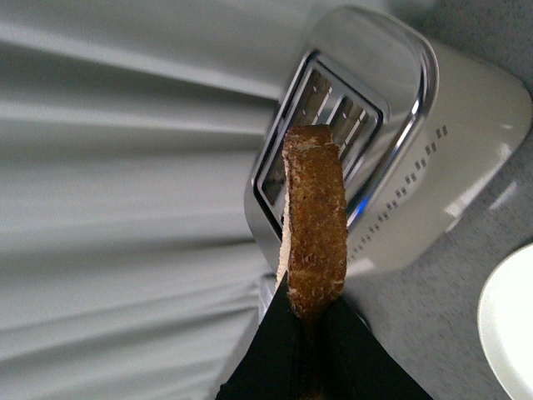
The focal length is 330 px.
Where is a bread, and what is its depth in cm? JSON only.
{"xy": [315, 232], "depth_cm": 7.9}
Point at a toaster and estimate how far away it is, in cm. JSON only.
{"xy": [426, 118], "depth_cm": 21.2}
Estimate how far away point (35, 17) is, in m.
0.271
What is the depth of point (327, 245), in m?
0.079
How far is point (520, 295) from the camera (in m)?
0.311
